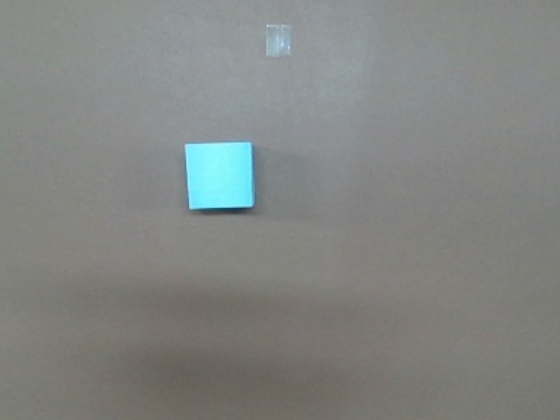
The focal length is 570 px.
**At which pixel can you see the blue block, and how far away, in millimeters?**
(x=218, y=175), 533mm

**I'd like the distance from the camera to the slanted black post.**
I'd need a view that shows the slanted black post, and this one doesn't.

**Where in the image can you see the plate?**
This photo doesn't show any plate.

**In this picture, how far from the camera is the surface at (x=63, y=285)?**
588mm

**Give the depth of the surface at (x=310, y=63) relative to the camera.**
576mm

